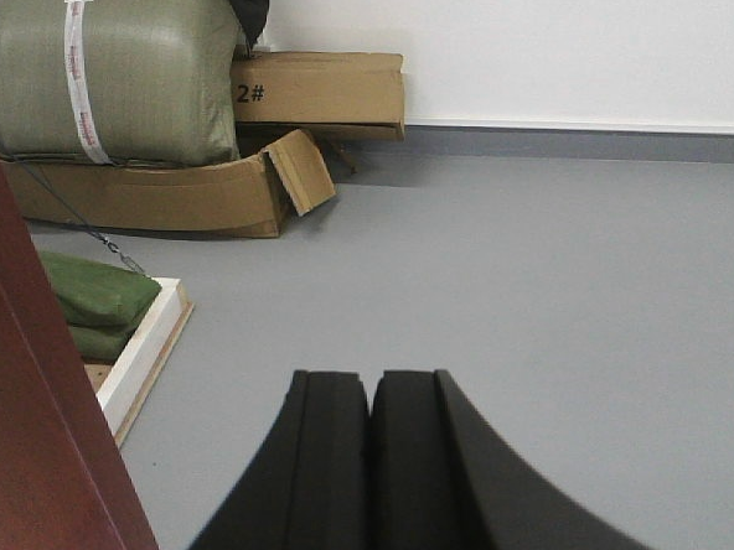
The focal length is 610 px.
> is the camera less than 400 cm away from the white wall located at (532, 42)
Yes.
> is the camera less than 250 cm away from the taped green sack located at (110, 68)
Yes.
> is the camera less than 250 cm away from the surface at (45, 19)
Yes.
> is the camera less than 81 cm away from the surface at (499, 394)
No.
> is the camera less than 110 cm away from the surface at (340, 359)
No.
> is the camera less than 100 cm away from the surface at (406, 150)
No.
